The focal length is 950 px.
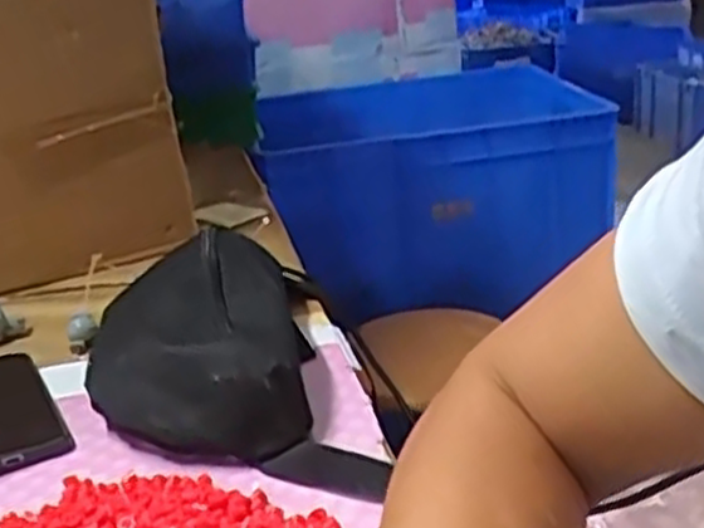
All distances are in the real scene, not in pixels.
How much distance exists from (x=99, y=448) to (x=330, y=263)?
2.533ft

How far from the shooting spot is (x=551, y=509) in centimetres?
32.6

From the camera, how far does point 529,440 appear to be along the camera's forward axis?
33.3cm

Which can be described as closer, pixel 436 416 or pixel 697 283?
pixel 697 283

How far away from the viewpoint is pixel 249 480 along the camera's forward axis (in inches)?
22.68

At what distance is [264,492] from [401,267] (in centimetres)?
94.7

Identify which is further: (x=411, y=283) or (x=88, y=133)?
(x=411, y=283)

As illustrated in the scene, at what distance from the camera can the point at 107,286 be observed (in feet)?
3.094

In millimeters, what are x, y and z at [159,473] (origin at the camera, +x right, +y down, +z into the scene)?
(-120, 130, 592)

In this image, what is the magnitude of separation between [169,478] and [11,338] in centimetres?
34.4

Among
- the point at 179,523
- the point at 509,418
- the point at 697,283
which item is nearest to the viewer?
the point at 697,283

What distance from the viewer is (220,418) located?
0.601 m

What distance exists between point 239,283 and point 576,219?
1110 millimetres

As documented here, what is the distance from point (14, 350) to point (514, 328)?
1.955 feet

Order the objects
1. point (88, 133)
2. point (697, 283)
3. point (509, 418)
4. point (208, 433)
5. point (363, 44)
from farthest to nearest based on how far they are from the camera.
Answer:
point (363, 44) → point (88, 133) → point (208, 433) → point (509, 418) → point (697, 283)

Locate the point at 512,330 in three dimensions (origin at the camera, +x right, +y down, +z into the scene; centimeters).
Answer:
(6.2, 2.6, 37.0)

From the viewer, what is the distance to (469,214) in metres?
1.566

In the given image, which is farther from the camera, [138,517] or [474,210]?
[474,210]

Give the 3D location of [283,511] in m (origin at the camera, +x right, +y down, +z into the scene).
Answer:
(-0.039, 0.140, 0.540)

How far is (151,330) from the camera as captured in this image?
66.2cm

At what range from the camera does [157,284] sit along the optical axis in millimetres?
710

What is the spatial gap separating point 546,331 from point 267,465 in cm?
27.2

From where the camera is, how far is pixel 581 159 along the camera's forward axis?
5.525ft
